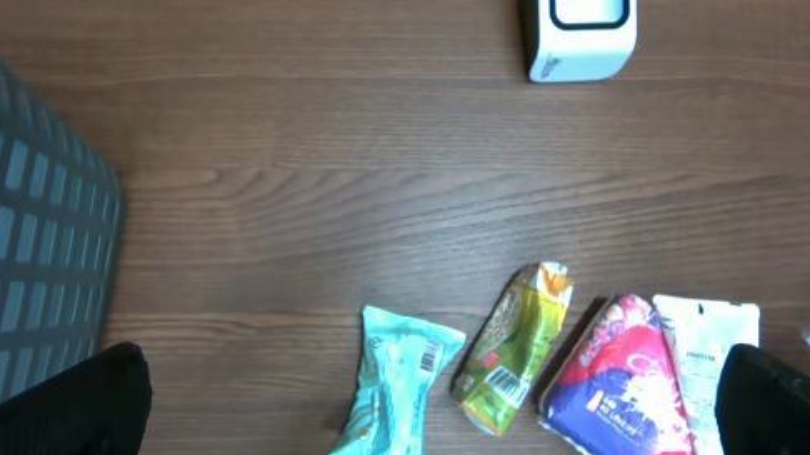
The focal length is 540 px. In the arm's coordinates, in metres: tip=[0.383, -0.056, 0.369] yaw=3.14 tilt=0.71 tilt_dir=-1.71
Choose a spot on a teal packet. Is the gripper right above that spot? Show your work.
Teal packet: pixel (395, 415)
Where the gripper would land: (372, 330)
Gap right in the picture ≈ 0.019 m
Gap up in the picture ≈ -0.063 m
Picture right, in the arm's axes = (cos(yaw), sin(yaw)) = (cos(3.14), sin(3.14)) = (-1.000, 0.002)
Picture up, in the arm's axes = (-sin(yaw), cos(yaw)) = (-0.002, -1.000)
Move = gap right * picture right + gap up * picture up = 0.019 * (-1.000, 0.002) + (-0.063) * (-0.002, -1.000) = (-0.019, 0.063) m
Target = tip + move = (0.383, -0.056) + (-0.019, 0.063) = (0.364, 0.007) m
Length of the move = sqrt((-0.019)^2 + 0.063^2) = 0.066 m
Lined up (within 0.02 m)? 0.066 >= 0.02, so no
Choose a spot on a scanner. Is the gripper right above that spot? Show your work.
Scanner: pixel (584, 4)
Where the gripper would land: (372, 330)
Gap right in the picture ≈ 0.172 m
Gap up in the picture ≈ 0.275 m
Picture right, in the arm's axes = (cos(yaw), sin(yaw)) = (cos(3.14), sin(3.14)) = (-1.000, 0.002)
Picture up, in the arm's axes = (-sin(yaw), cos(yaw)) = (-0.002, -1.000)
Move = gap right * picture right + gap up * picture up = 0.172 * (-1.000, 0.002) + 0.275 * (-0.002, -1.000) = (-0.173, -0.275) m
Target = tip + move = (0.383, -0.056) + (-0.173, -0.275) = (0.210, -0.331) m
Length of the move = sqrt((-0.173)^2 + (-0.275)^2) = 0.325 m
Lined up (within 0.02 m)? 0.325 >= 0.02, so no
